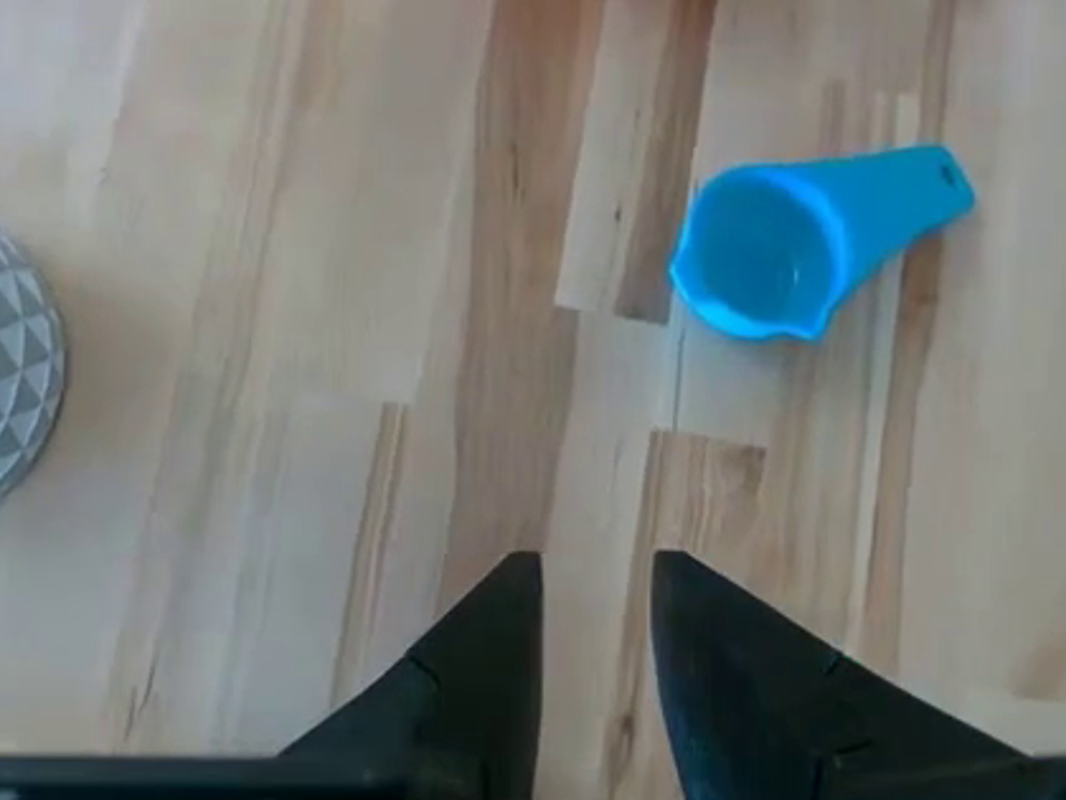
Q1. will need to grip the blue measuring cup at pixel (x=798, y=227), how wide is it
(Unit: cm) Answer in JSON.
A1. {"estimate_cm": 5.4}

